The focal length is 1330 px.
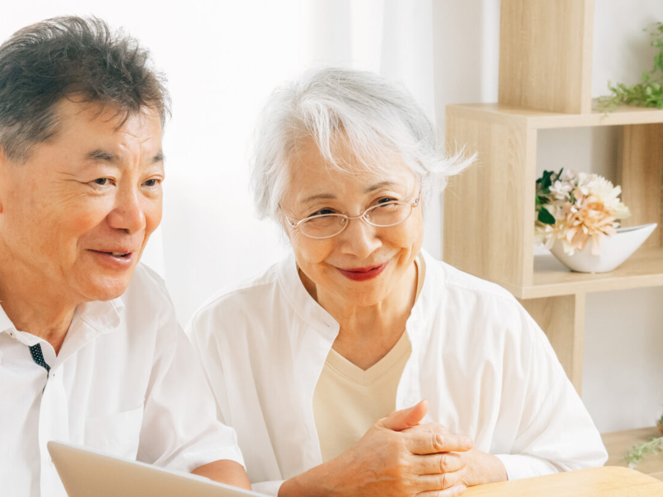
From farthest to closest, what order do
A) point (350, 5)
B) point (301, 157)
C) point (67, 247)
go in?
point (350, 5) > point (301, 157) > point (67, 247)

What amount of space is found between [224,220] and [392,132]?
81cm

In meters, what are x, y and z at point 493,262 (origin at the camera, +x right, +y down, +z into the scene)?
(0.37, 0.03, 3.03)

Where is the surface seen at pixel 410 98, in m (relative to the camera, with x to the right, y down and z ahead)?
(0.12, -0.24, 2.14)

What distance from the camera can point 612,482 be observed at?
1.89 meters

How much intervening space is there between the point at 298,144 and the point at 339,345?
357 millimetres

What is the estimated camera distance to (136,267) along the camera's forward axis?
193cm

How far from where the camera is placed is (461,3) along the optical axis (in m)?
3.15

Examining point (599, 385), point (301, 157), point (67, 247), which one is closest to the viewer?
point (67, 247)

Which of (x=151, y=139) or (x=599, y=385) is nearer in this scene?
(x=151, y=139)

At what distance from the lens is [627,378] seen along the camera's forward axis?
3.50 m

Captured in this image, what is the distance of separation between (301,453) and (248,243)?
0.74m

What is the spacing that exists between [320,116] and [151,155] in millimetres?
363

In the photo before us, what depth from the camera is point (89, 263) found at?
1740 millimetres

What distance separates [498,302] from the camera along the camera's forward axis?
7.31 ft

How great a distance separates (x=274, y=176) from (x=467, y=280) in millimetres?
389

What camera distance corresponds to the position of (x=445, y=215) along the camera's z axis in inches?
125

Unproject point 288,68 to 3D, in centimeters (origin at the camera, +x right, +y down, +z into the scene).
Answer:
(-9, -38, 285)

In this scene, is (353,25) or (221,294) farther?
(353,25)

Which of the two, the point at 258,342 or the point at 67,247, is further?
the point at 258,342

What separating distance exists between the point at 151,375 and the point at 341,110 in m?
0.50

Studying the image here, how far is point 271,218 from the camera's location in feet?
7.17

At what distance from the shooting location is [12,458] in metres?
1.74
